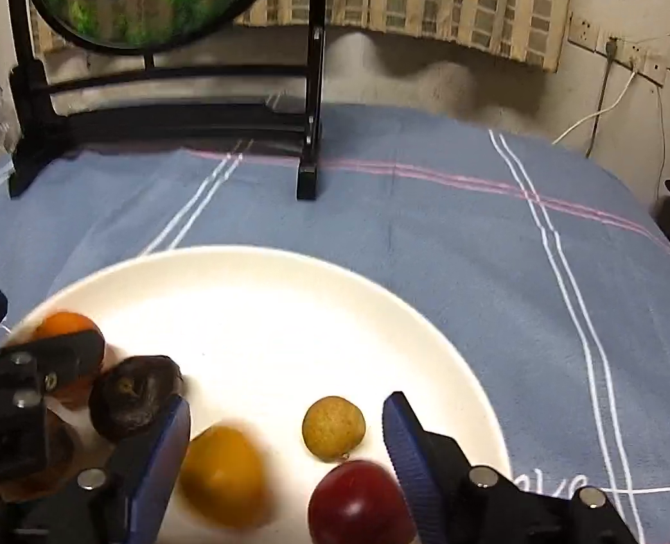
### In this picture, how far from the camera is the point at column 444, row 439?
Depth: 3.6 inches.

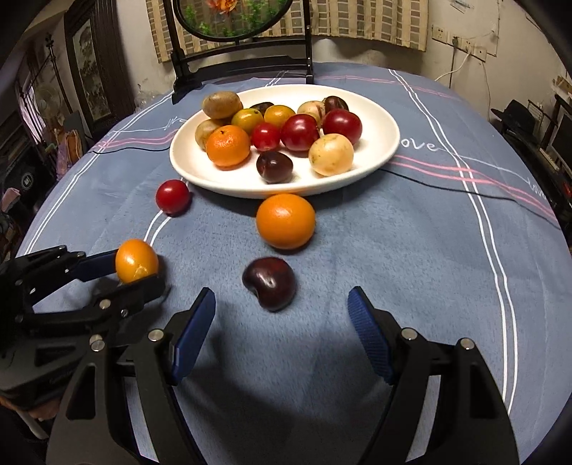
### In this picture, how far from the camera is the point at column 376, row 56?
Depth: 29.0 inches.

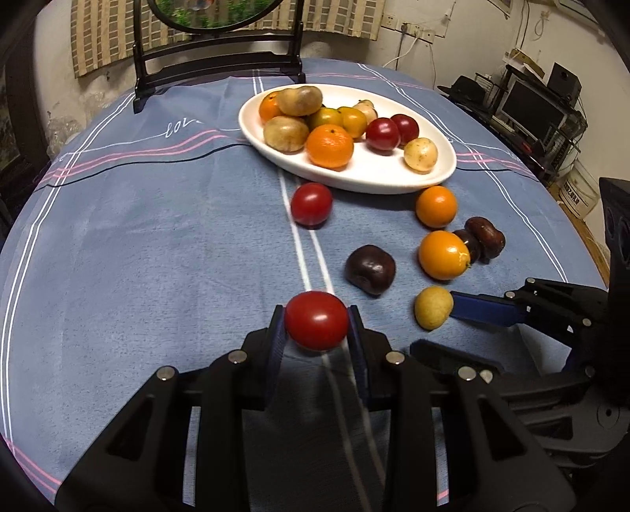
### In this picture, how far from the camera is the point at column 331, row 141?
Depth: 7.8 inches.

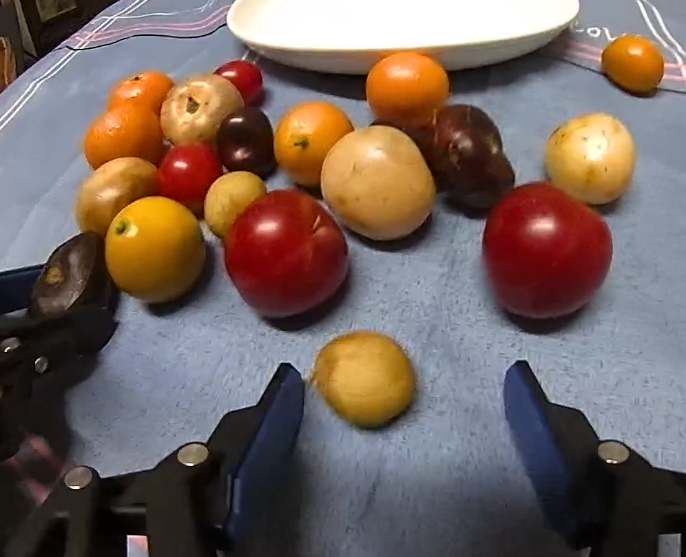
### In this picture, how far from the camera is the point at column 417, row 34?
Depth: 9.8 inches.

